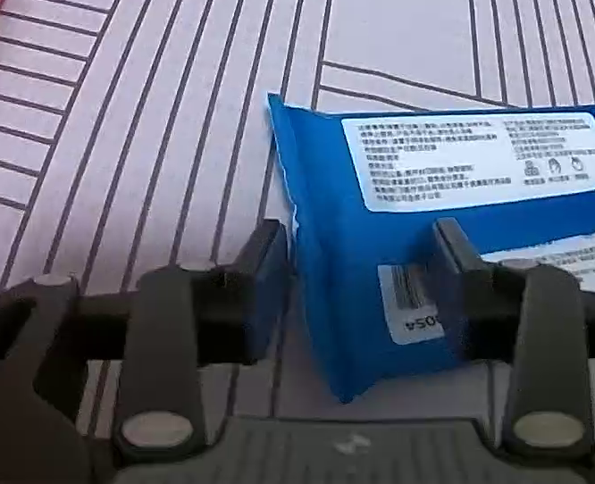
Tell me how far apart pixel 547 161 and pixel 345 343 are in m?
0.087

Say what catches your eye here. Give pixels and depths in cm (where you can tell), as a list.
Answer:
- striped bed (179, 30): 20.8 cm
- blue wipes pack (473, 209)

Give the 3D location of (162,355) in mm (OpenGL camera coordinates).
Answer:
(-17, -14, -81)

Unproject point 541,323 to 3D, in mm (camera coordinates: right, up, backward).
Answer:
(33, -12, -87)

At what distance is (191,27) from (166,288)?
135mm

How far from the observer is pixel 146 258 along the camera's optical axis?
6.77 inches

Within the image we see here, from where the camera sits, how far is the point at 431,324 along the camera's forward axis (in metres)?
0.170

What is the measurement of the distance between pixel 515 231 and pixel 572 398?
0.120m

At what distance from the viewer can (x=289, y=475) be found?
5.9 centimetres

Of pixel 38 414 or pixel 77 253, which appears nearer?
pixel 38 414

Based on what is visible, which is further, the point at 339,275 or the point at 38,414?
the point at 339,275

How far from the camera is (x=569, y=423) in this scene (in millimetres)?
63

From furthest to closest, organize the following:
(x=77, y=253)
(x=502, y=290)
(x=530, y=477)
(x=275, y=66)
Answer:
(x=275, y=66)
(x=77, y=253)
(x=502, y=290)
(x=530, y=477)

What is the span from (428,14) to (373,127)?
6.9 centimetres

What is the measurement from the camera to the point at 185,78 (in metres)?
0.201

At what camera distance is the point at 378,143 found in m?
0.193

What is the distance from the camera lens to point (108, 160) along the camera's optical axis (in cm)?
18.2

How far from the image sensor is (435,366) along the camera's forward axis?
0.166 m
